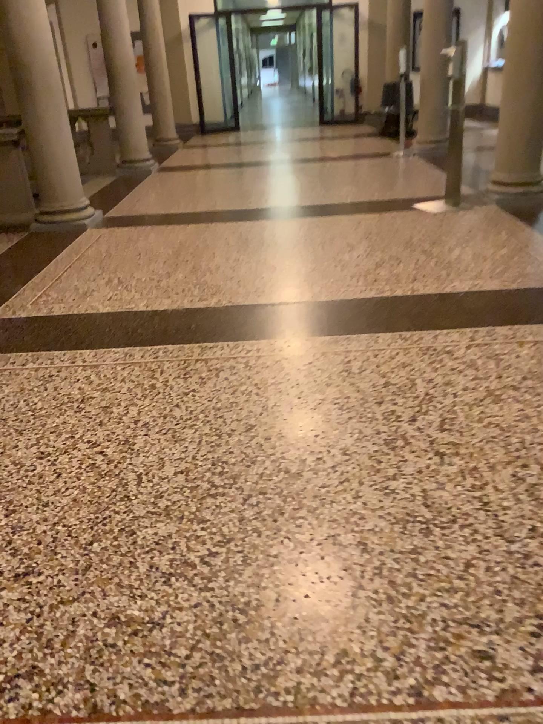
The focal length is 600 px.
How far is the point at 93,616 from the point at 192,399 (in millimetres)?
1115

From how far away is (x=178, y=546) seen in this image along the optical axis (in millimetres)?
1774

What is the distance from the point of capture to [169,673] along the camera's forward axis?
1.40 m

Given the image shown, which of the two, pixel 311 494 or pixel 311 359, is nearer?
pixel 311 494

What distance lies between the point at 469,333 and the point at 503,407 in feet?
2.39

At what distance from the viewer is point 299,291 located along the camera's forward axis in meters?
3.65

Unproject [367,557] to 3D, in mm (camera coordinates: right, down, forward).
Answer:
(273, 570, 1686)

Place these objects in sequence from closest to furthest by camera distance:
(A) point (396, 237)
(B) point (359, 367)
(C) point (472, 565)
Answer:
1. (C) point (472, 565)
2. (B) point (359, 367)
3. (A) point (396, 237)

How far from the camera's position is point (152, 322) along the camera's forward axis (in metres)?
3.37

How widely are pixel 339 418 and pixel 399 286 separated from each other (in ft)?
5.12

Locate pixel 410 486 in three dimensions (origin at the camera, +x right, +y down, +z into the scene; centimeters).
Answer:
(45, 43, 195)

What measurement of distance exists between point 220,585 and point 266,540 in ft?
0.67

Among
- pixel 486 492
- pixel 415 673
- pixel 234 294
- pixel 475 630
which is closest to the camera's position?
pixel 415 673

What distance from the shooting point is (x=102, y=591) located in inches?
64.3

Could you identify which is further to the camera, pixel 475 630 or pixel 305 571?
pixel 305 571

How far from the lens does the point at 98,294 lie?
3863mm

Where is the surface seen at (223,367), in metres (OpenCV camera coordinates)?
(-0.22, 0.06, 2.80)

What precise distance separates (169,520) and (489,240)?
134 inches

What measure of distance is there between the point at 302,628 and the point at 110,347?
1986 mm

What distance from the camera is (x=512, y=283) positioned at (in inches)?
139

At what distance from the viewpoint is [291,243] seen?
457cm

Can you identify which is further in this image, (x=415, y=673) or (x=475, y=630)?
(x=475, y=630)

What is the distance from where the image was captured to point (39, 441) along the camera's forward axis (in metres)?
2.34
